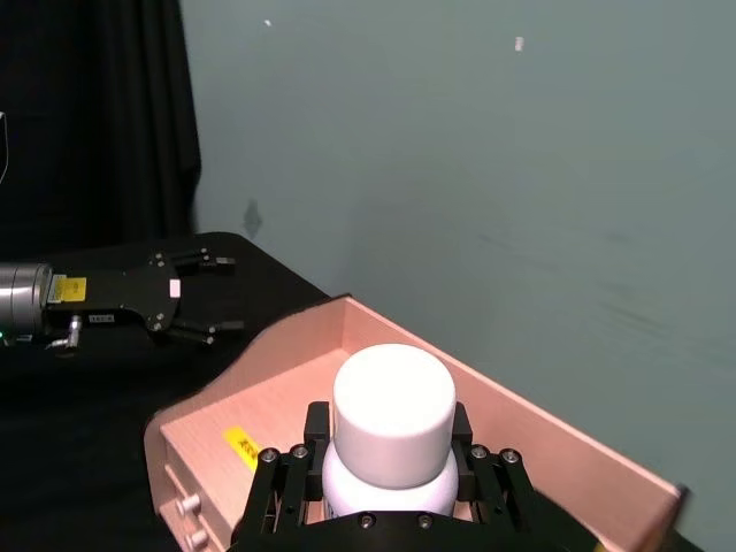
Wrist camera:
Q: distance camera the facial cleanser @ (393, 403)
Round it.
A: 12 cm
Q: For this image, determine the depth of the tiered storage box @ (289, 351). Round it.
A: 38 cm
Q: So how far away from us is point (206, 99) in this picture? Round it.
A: 90 cm
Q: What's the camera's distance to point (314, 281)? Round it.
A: 74 cm
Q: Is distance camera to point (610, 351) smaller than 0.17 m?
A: no
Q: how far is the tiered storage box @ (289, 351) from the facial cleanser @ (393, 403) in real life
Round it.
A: 27 cm
